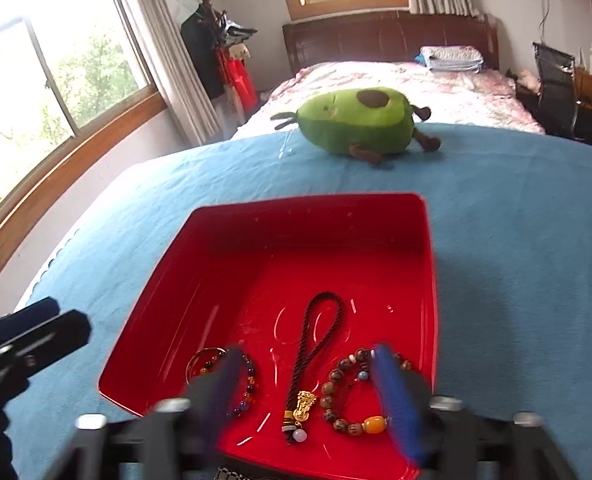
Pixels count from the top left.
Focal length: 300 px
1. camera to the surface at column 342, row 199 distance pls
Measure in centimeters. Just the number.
27
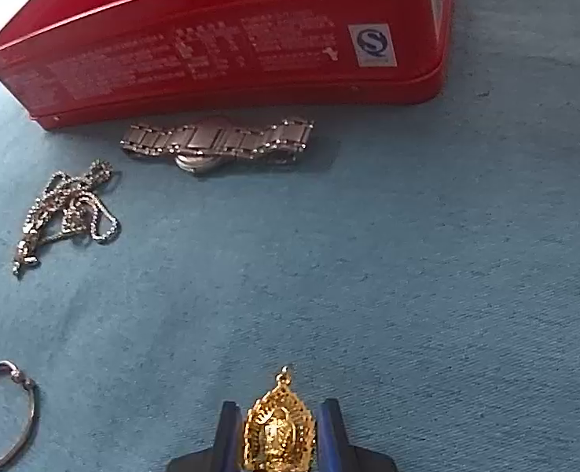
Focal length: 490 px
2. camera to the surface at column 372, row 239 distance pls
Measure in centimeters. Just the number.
16
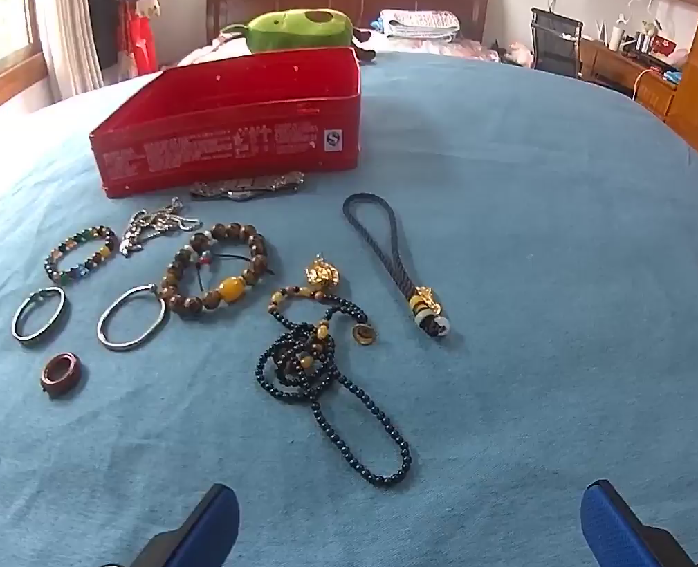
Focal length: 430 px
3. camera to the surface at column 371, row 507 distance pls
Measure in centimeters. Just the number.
16
